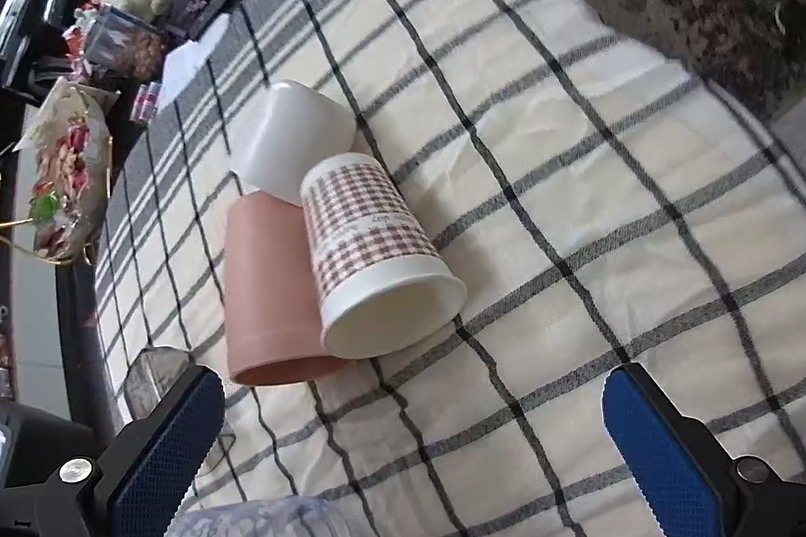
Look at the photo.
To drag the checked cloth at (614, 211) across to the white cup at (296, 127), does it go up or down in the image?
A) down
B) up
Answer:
B
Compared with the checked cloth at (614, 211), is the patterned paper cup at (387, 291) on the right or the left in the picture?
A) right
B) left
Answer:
B
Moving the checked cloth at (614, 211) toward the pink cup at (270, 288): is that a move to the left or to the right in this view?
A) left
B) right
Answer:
A
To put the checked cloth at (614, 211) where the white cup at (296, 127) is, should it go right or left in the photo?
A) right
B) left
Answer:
B
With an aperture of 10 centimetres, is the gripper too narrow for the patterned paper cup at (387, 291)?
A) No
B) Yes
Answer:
A
